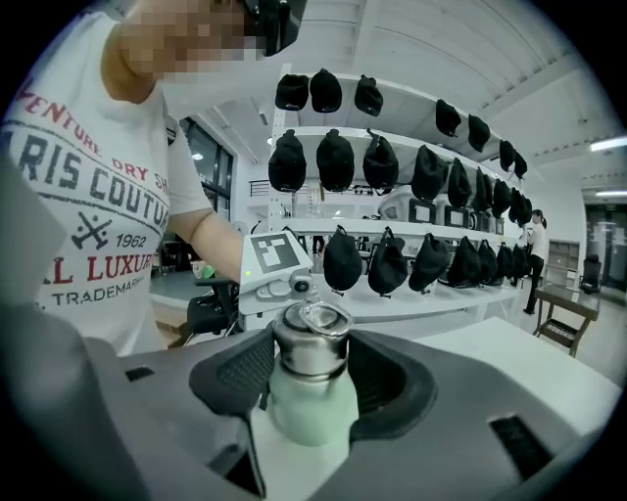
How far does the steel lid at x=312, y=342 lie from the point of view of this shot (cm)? 9.0 centimetres
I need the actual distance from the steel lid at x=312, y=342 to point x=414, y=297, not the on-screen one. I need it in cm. 80.9 centimetres
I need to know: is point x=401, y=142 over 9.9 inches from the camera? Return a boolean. true
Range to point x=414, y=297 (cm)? 67.7 centimetres
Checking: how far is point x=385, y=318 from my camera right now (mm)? 641 millimetres
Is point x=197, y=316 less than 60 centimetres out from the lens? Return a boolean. false
